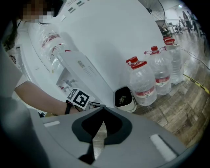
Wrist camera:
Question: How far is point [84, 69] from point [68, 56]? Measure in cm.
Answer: 14.4 centimeters

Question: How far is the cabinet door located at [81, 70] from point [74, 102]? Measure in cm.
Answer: 23.0 centimeters

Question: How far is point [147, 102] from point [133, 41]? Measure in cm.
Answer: 64.5 centimeters

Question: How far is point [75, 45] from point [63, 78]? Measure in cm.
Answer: 39.2 centimeters

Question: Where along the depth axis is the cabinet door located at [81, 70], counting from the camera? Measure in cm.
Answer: 32.3 centimeters

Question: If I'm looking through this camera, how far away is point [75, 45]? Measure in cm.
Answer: 41.2 centimeters

